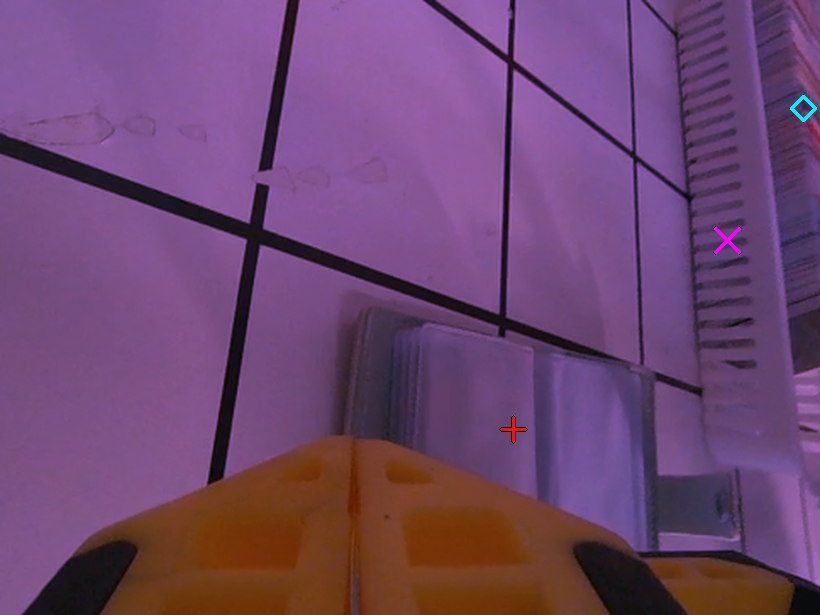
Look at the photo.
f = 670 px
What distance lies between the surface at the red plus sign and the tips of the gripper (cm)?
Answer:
approx. 11.5 cm
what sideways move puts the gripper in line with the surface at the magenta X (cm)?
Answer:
right: 18.4 cm
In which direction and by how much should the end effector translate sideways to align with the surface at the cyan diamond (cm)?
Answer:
right: 21.9 cm
